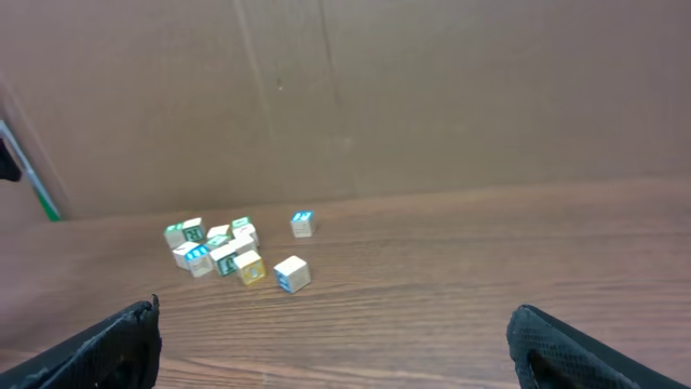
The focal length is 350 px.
The brown wall at (433, 97) is how far from the camera?
A) 27 centimetres B) 56 centimetres C) 13 centimetres D) 118 centimetres
Answer:
B) 56 centimetres
Point (628, 276) is how far from the camera?
A) 20 centimetres B) 62 centimetres C) 11 centimetres D) 35 centimetres
Answer:
D) 35 centimetres
Point (189, 108) is how far from the camera?
A) 232 centimetres B) 68 centimetres C) 427 centimetres D) 126 centimetres
Answer:
B) 68 centimetres
